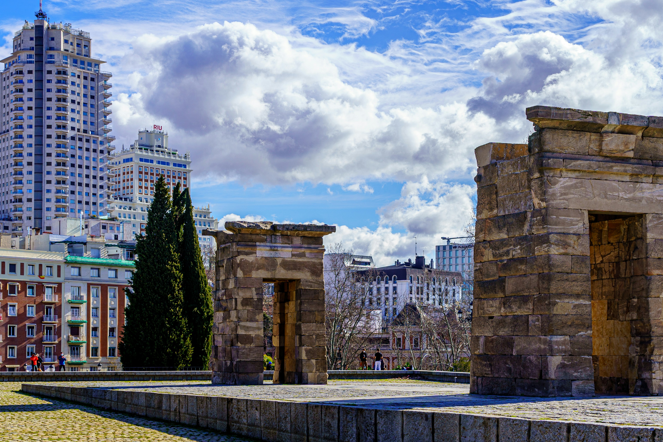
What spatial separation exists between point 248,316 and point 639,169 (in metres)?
11.9

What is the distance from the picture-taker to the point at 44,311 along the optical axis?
81.0 meters

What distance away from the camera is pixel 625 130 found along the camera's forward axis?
12773mm

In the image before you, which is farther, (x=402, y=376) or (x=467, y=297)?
(x=467, y=297)

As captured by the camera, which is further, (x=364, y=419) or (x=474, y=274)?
(x=474, y=274)

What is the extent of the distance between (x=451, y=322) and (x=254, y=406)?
48.8 meters

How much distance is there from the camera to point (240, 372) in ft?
74.6

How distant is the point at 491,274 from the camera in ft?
42.5

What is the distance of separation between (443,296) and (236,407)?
46104mm

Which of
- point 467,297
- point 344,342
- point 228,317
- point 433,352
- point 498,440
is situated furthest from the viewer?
point 467,297

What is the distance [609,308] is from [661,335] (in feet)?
3.53

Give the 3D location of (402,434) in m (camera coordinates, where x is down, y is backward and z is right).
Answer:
(2.08, -9.39, 0.69)

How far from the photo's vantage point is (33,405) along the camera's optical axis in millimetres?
20031

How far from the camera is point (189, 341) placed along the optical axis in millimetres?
42651

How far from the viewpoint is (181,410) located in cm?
1553

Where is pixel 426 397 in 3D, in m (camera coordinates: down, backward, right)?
(2.32, -12.72, 1.25)

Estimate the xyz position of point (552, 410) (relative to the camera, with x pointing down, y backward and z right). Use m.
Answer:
(1.75, -8.86, 2.04)

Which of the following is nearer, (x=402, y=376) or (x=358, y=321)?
(x=402, y=376)

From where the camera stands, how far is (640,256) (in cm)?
1292

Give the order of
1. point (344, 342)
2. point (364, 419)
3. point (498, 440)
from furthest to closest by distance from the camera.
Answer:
1. point (344, 342)
2. point (364, 419)
3. point (498, 440)

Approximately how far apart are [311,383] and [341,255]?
37.2 metres

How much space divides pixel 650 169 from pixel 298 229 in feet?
36.7

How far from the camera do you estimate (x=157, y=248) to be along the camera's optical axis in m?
43.0
